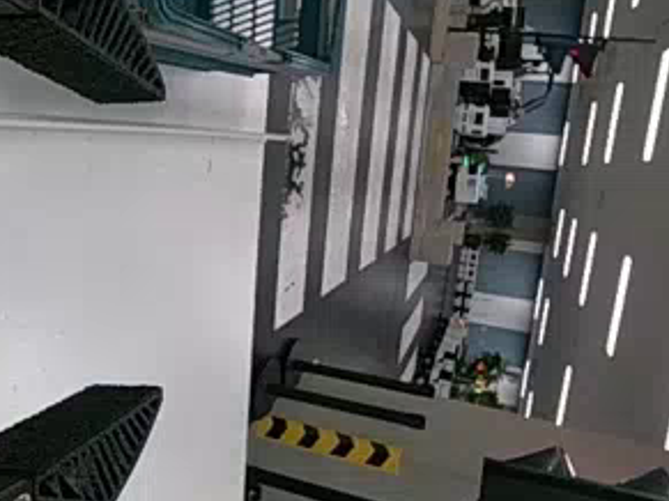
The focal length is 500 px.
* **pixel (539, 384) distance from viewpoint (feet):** 37
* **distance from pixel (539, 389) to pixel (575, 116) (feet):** 22
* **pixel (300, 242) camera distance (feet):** 10
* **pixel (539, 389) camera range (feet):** 36
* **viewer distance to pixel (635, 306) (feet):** 18
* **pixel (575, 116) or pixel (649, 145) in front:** pixel (649, 145)
